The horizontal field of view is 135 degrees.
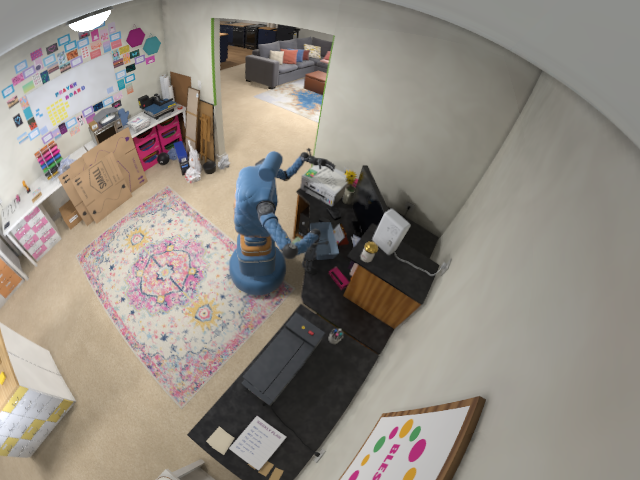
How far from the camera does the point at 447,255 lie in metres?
1.612

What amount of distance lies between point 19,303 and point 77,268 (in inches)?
43.11

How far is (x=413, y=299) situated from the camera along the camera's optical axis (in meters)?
1.442

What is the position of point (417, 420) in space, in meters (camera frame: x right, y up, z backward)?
(0.245, -0.453, -0.548)

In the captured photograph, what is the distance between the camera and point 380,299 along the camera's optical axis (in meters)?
1.645

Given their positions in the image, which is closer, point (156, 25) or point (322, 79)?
point (156, 25)

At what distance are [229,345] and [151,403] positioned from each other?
3.070 ft

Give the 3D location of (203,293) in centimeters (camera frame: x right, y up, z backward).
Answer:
(-114.6, -52.6, -247.2)

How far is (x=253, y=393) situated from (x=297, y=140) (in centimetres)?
385.1

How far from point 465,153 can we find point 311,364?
1.824 metres

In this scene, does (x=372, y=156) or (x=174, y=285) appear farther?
(x=174, y=285)

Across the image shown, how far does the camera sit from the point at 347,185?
2425mm

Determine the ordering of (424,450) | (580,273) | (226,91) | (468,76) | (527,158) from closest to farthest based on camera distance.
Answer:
(580,273), (424,450), (527,158), (468,76), (226,91)

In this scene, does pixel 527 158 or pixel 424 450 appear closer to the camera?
pixel 424 450

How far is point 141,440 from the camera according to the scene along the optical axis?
1.508m

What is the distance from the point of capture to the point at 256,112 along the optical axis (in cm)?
474.0

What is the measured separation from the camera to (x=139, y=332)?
2.094 meters

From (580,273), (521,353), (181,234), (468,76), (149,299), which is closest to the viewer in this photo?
(580,273)

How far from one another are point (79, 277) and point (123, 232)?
0.797 m

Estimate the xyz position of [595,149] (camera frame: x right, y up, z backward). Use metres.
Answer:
(0.638, 0.210, -0.371)

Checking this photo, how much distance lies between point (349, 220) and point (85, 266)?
9.974ft

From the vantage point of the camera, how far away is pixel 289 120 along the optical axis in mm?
4675

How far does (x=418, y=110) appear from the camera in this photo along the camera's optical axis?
1769mm
